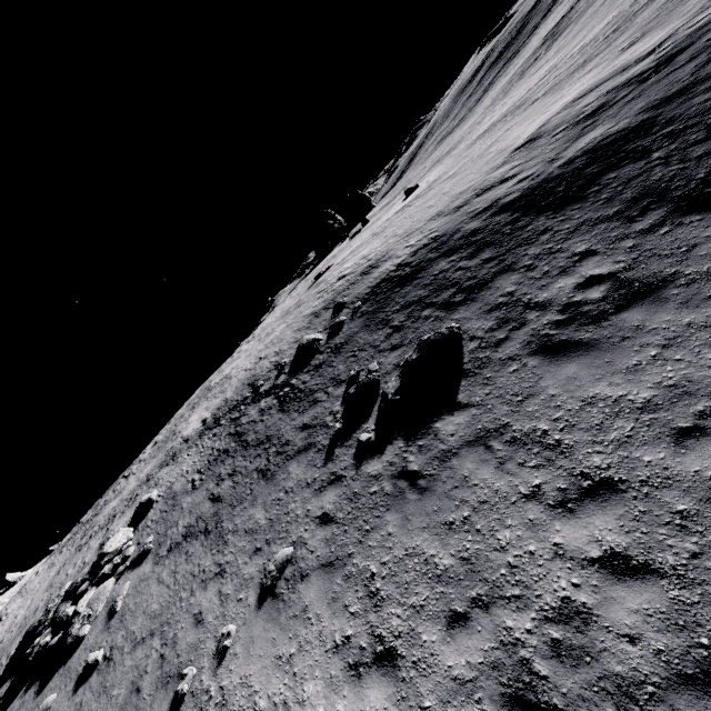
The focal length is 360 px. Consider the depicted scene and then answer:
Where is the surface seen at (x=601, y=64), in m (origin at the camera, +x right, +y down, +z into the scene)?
(11.63, -13.73, 16.80)

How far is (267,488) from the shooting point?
11211 millimetres

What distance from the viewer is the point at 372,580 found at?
666 centimetres

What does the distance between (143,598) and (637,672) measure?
42.2ft

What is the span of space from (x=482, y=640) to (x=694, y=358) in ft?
17.0

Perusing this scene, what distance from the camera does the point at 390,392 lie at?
9.91m

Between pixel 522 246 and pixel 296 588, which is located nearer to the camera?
pixel 296 588

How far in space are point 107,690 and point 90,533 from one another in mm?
16314

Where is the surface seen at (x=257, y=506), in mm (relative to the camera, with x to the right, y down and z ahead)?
(-3005, 4602, 10867)

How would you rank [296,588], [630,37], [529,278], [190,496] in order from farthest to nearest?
[630,37], [190,496], [529,278], [296,588]

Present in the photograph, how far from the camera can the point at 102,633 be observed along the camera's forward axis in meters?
11.1

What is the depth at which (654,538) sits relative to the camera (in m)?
4.38

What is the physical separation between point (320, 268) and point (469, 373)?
45.9 m

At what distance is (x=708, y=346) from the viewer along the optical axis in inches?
212

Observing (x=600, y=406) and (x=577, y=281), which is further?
(x=577, y=281)

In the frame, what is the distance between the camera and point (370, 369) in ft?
38.7

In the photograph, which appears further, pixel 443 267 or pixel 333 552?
pixel 443 267

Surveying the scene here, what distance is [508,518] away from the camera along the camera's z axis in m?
5.76

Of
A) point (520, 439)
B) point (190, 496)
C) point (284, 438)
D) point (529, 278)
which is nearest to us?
point (520, 439)

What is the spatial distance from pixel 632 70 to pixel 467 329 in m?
12.8

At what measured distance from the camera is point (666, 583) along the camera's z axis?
405 centimetres

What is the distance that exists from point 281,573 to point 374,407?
4.75 metres

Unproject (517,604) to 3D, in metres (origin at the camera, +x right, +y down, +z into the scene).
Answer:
(2.21, 3.42, 4.87)
